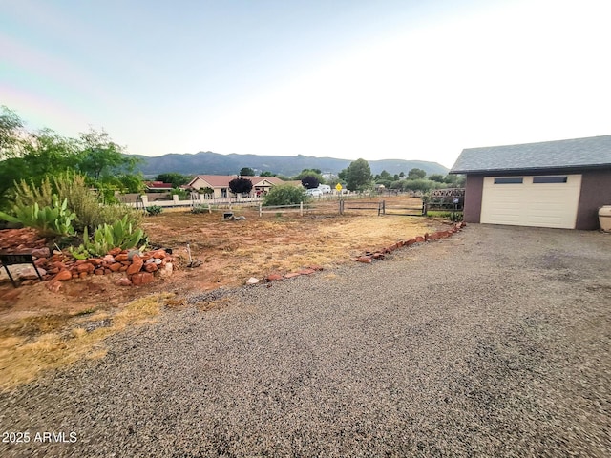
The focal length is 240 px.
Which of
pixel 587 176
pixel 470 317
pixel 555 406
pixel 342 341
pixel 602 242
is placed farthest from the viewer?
pixel 587 176

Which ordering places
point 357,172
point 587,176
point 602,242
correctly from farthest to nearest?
point 357,172
point 587,176
point 602,242

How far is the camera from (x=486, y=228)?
10781 millimetres

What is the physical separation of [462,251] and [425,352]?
5.38 meters

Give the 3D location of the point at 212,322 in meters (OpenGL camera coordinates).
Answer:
(-1.24, -1.24, -3.27)

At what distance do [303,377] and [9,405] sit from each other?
238 centimetres

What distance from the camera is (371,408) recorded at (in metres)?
1.91

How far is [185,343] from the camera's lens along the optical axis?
9.18ft

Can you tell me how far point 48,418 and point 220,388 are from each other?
1.24 m

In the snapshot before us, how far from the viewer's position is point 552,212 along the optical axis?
10.6 meters

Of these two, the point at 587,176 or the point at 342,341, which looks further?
the point at 587,176

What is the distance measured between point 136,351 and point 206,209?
64.7 ft

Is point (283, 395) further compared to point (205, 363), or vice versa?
point (205, 363)

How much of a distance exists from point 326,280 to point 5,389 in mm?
4061

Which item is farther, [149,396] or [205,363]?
[205,363]

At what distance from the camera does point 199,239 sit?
29.6 feet

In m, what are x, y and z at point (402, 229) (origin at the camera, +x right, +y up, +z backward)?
(4.29, -0.02, -10.82)

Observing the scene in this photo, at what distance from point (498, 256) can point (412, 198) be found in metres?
29.1

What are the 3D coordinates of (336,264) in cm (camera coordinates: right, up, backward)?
(73, -85, -578)

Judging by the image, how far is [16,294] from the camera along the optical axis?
12.7 ft

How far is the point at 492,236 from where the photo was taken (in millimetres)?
9078

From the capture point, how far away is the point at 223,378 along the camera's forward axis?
2.25m

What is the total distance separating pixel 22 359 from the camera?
251cm
